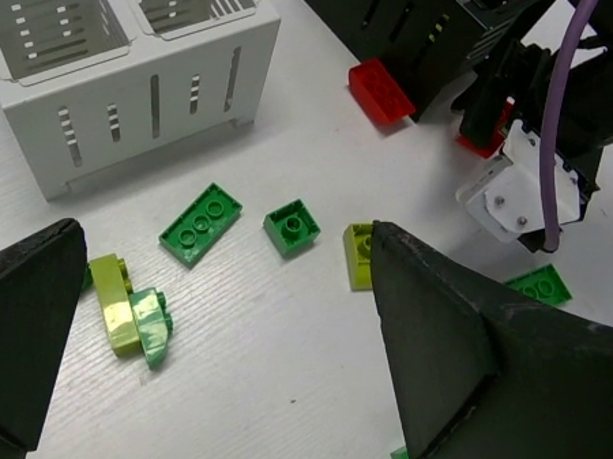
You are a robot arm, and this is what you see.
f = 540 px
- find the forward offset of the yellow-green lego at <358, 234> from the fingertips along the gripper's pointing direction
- Approximately 5.9 inches.
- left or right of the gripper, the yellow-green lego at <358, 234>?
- Right.
